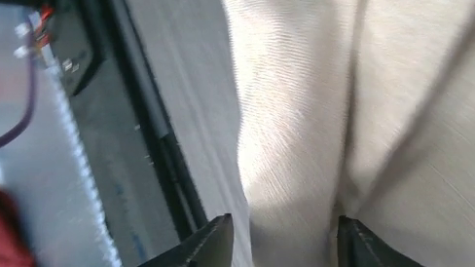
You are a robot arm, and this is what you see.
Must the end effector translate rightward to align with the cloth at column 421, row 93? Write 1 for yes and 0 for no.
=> 1
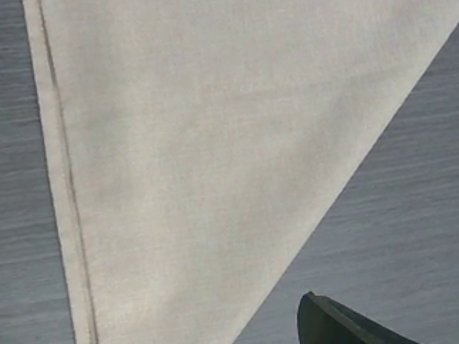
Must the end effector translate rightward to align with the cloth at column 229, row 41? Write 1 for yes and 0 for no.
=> 1
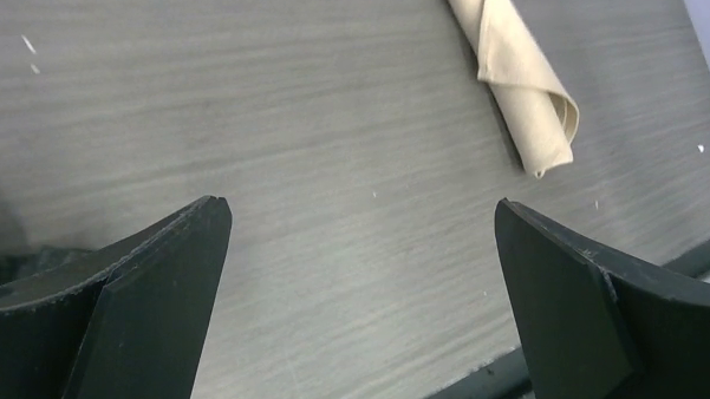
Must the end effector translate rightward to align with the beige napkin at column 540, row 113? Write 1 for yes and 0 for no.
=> 1
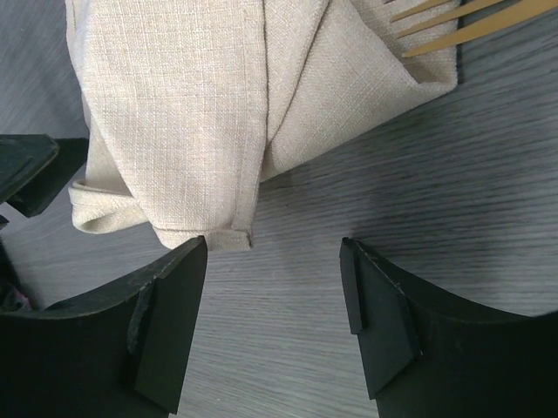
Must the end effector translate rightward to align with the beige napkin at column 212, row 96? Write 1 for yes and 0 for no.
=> 0
